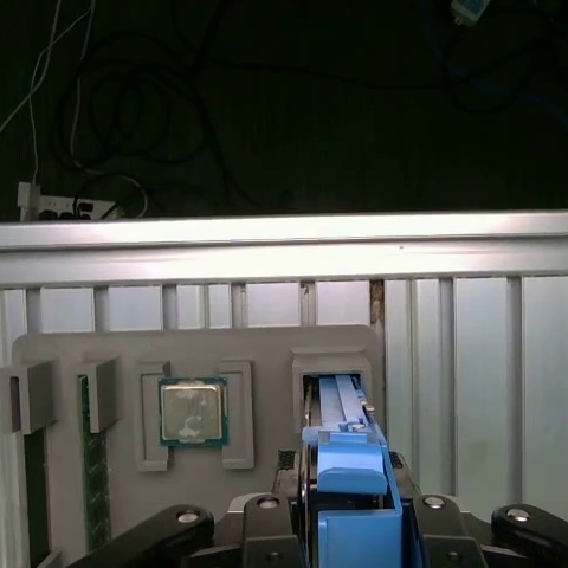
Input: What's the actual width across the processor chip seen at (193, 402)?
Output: Maybe 35 mm.
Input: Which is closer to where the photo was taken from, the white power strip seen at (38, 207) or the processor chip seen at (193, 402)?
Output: I'd say the processor chip.
